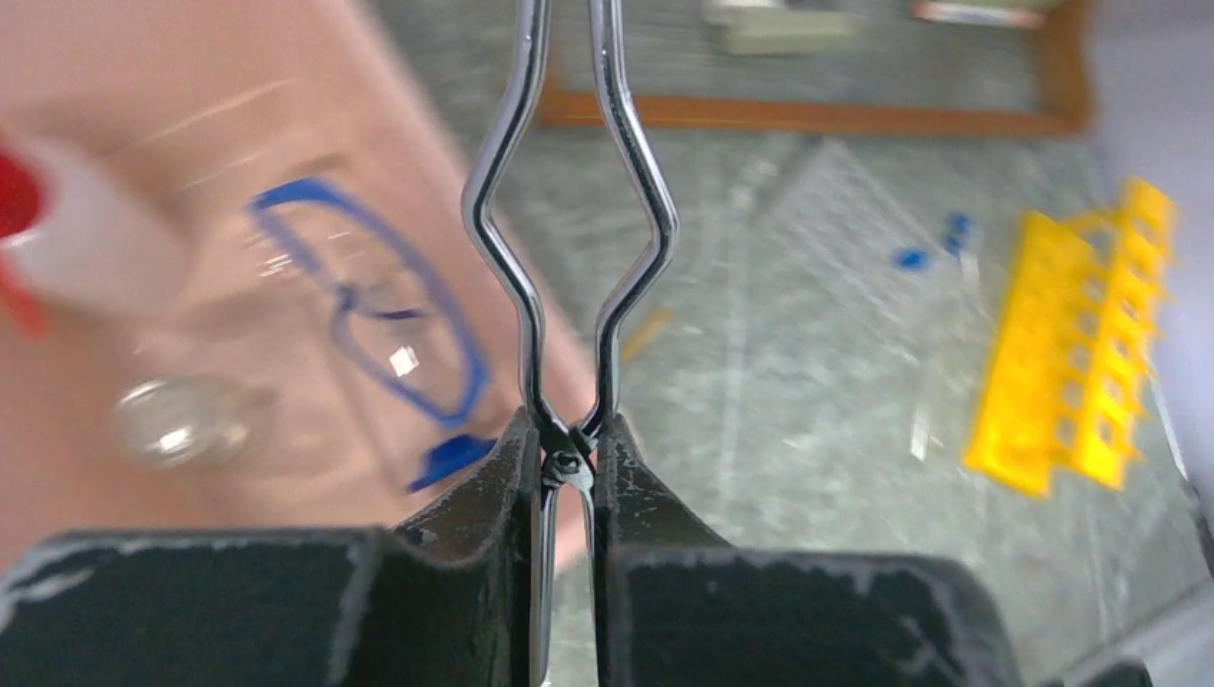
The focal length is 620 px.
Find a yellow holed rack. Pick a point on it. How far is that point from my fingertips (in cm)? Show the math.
Where the fingertips would meet: pixel (579, 420), depth ≈ 14.9 cm
Yellow holed rack: pixel (1060, 408), depth ≈ 49.8 cm
Ahead = object depth − fingertip depth = 49.8 − 14.9 = 34.9 cm
Right of the fingertips ≈ 37.7 cm
Down from the fingertips ≈ 3.2 cm
Total distance = √(ahead² + right² + down²) = √(34.9² + 37.7² + 3.2²) = 51.5 cm
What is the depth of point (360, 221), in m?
0.362
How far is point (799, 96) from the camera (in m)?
0.479
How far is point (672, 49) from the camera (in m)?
0.450
